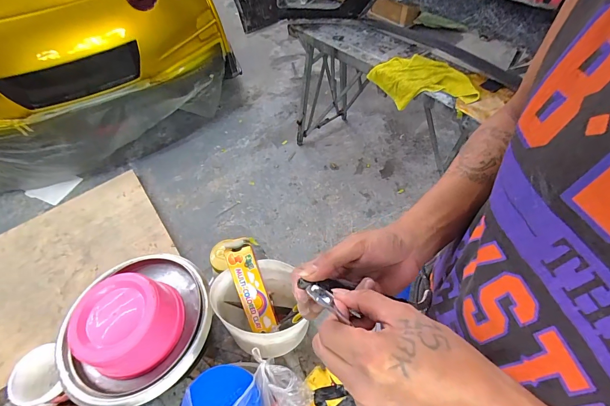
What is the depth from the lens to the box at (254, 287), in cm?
55.9
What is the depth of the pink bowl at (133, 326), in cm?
51.7
